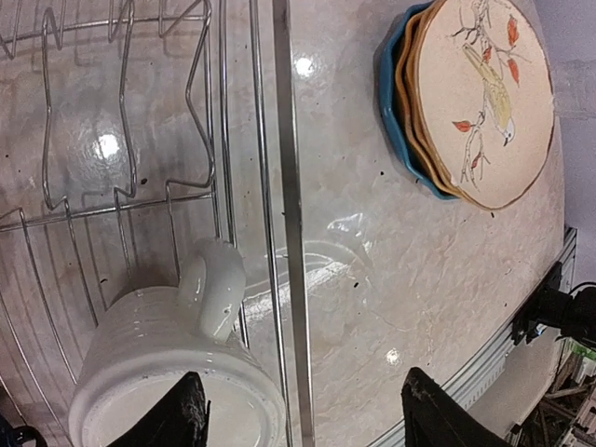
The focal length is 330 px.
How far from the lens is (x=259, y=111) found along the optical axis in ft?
0.71

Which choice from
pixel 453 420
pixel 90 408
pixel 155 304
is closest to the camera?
pixel 453 420

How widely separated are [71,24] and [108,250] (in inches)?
5.99

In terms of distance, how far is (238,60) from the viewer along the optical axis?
0.664ft

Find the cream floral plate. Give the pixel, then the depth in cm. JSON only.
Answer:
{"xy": [480, 102], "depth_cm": 23.9}

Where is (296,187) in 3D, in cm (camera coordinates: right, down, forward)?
(-0.2, -2.7, 24.0)

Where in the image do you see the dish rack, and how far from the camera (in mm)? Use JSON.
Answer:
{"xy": [287, 184], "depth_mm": 236}

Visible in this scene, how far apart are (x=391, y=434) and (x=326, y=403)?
6.17 inches

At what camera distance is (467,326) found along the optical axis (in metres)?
0.39

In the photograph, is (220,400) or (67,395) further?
(67,395)

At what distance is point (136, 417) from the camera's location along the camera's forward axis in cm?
10.4

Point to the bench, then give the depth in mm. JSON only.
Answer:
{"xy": [372, 279], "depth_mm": 291}

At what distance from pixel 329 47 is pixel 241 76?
0.247 ft

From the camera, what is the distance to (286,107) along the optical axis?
0.22 meters

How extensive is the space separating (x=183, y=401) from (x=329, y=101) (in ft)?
0.72

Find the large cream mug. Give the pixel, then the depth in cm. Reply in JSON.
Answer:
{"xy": [158, 354], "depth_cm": 10.9}

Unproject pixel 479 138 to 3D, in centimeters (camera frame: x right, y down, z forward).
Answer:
(15.5, -7.4, 24.8)

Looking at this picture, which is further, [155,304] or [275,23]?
[275,23]

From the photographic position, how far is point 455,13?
20.4cm

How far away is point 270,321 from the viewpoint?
0.829ft

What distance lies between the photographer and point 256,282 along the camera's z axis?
24.1 cm
